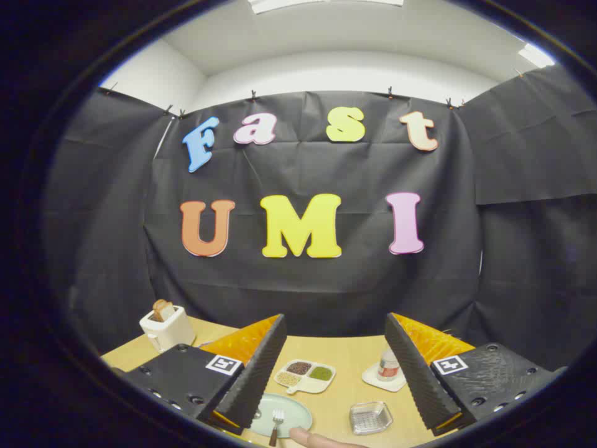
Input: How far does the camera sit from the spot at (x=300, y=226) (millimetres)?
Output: 850
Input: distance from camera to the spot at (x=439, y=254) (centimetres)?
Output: 73.0
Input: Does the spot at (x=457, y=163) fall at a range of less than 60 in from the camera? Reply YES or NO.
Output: YES.
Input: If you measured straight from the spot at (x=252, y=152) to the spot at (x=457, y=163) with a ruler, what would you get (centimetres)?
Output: 102.6
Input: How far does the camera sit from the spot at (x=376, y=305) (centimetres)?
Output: 75.6
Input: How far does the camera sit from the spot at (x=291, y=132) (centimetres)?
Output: 89.5
